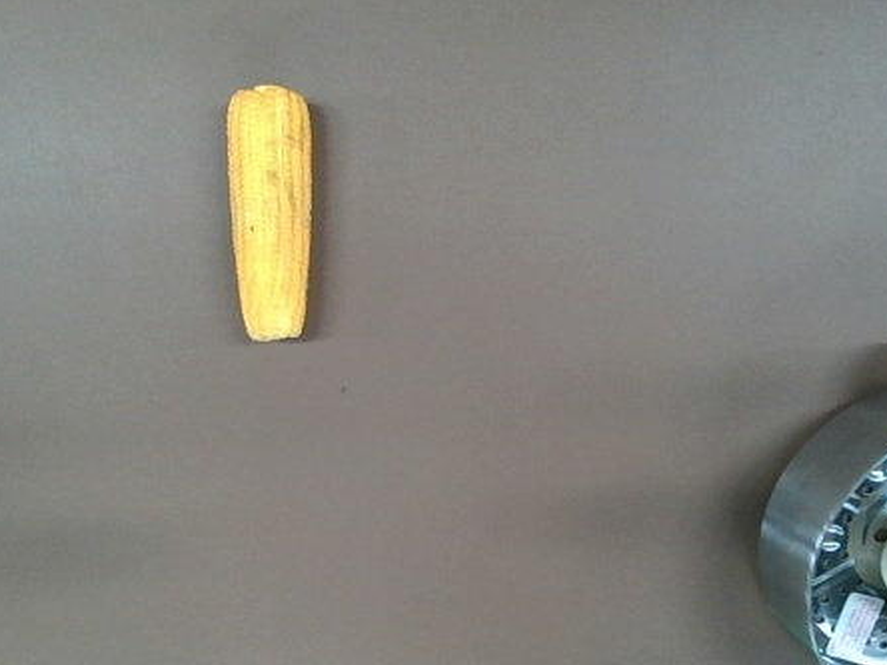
grip width for the corn at column 268, row 116: 5 centimetres
length (the corn at column 268, row 116): 15 centimetres
camera-to-corn at column 268, row 116 distance: 46 centimetres
